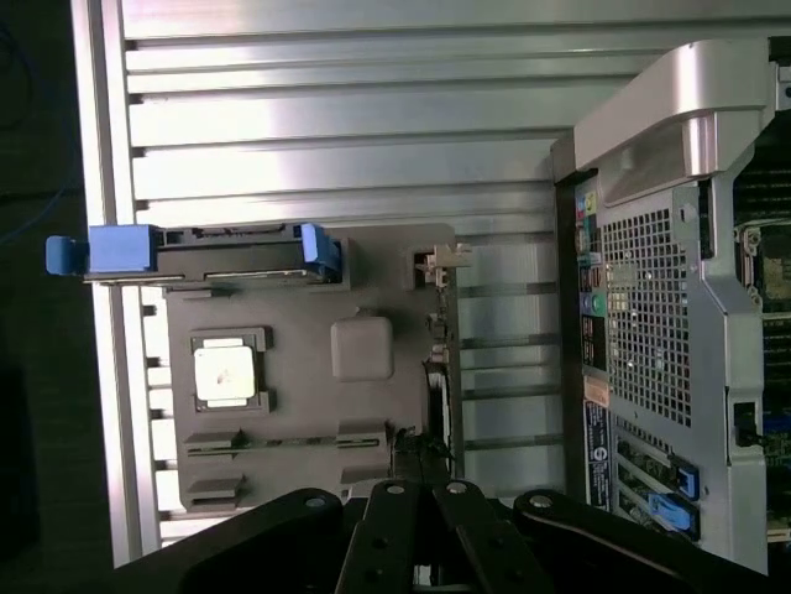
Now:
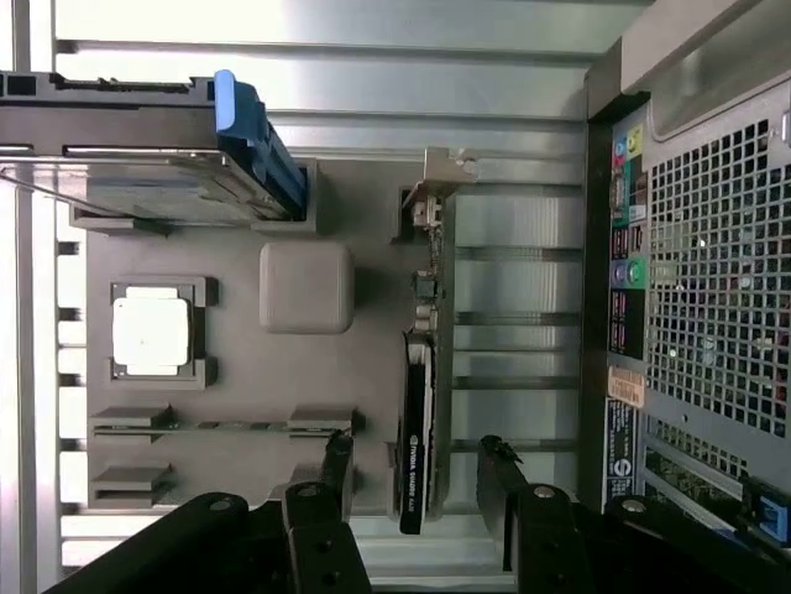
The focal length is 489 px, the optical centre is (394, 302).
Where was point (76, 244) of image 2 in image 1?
[154, 306]
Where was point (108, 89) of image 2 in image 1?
[229, 234]
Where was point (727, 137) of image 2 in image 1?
[647, 215]
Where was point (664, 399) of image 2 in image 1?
[621, 401]
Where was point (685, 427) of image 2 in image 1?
[636, 422]
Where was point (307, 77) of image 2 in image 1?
[330, 162]
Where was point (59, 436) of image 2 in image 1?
[154, 459]
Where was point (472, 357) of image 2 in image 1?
[476, 373]
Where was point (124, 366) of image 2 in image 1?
[205, 401]
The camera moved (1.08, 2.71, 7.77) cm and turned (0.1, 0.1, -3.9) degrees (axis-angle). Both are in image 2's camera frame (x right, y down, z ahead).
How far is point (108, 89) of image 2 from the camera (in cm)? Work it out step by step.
In image 1: (229, 234)
Lens distortion: small
With the camera's turn undone = (229, 234) rotated by (-0.1, -0.1, 3.9) degrees = (233, 224)
Disparity in y = 224 - 89 = 135 px
Pixels from centre = 224 - 302 = -78 px
Depth = (focal length * move down - pixels from centre * move ahead) / disparity = (489 * 2.71 - (-78) * 7.77) / 135 = (1325.19 - (-606.06)) / 135 = 1931.25 / 135 = 14.3 cm
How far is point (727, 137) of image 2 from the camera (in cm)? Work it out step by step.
In image 1: (647, 215)
Lens distortion: small
With the camera's turn undone = (647, 215) rotated by (-0.1, -0.1, 3.9) degrees = (651, 233)
Disparity in y = 233 - 137 = 96 px
Pixels from centre = 233 - 302 = -69 px
Depth = (focal length * move down - pixels from centre * move ahead) / disparity = (489 * 2.71 - (-69) * 7.77) / 96 = (1325.19 - (-536.13)) / 96 = 1861.32 / 96 = 19.4 cm
